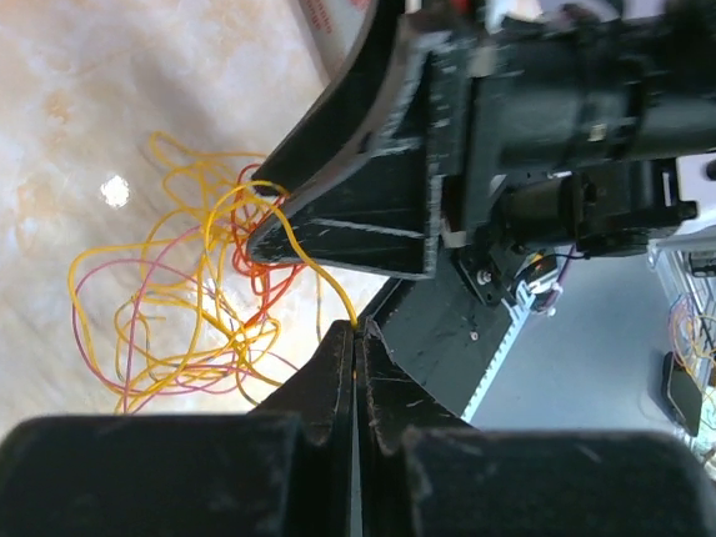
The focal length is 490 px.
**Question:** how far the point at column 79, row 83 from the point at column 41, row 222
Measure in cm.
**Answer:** 7.5 centimetres

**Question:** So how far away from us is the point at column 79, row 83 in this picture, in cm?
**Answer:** 24.4 centimetres

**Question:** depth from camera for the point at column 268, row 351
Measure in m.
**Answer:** 0.303 metres

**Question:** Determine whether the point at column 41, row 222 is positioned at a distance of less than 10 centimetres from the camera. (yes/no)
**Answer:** no

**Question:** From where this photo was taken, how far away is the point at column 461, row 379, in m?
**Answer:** 0.412 metres

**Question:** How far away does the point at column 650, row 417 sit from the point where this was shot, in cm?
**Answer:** 66.4 centimetres

